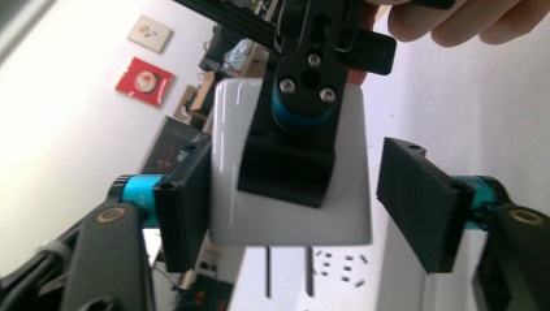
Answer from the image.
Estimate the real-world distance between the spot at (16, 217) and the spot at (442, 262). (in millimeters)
approximately 3599 millimeters
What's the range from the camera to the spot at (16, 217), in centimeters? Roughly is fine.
approximately 263 centimeters
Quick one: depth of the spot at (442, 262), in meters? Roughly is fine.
approximately 0.07 meters
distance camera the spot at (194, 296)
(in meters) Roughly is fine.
approximately 2.50 meters
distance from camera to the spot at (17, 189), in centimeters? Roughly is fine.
approximately 269 centimeters
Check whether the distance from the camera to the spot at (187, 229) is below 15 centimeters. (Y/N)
Y
